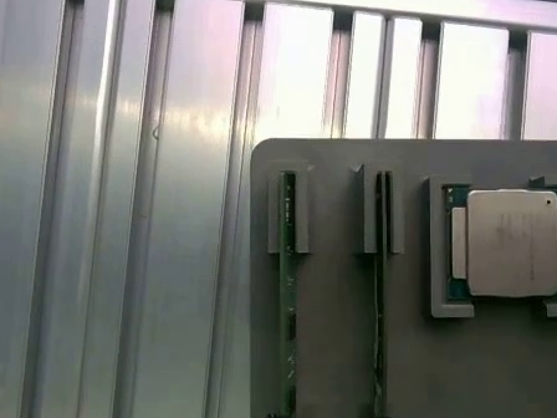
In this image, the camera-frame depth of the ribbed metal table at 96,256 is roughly 21 cm.
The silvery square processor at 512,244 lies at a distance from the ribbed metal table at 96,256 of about 17 cm.
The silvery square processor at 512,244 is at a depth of 19 cm.
